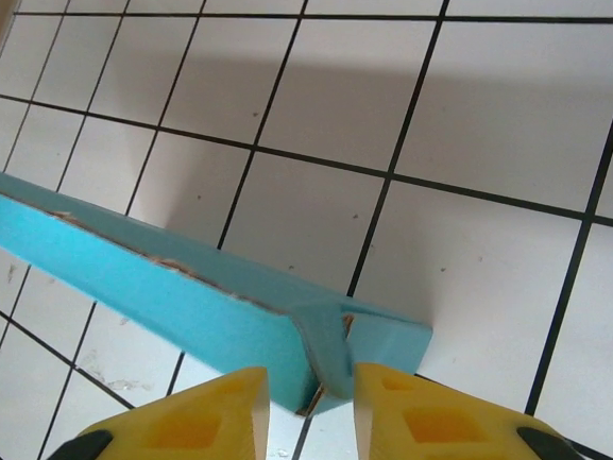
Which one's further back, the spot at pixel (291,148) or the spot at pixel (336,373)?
The spot at pixel (291,148).
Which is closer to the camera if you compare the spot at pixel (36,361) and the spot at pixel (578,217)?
The spot at pixel (578,217).
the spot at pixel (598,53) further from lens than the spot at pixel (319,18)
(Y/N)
N.
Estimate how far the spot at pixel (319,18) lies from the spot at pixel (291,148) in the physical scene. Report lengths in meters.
Roughly 0.095 m.
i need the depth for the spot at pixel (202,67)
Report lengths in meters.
Roughly 0.330 m.
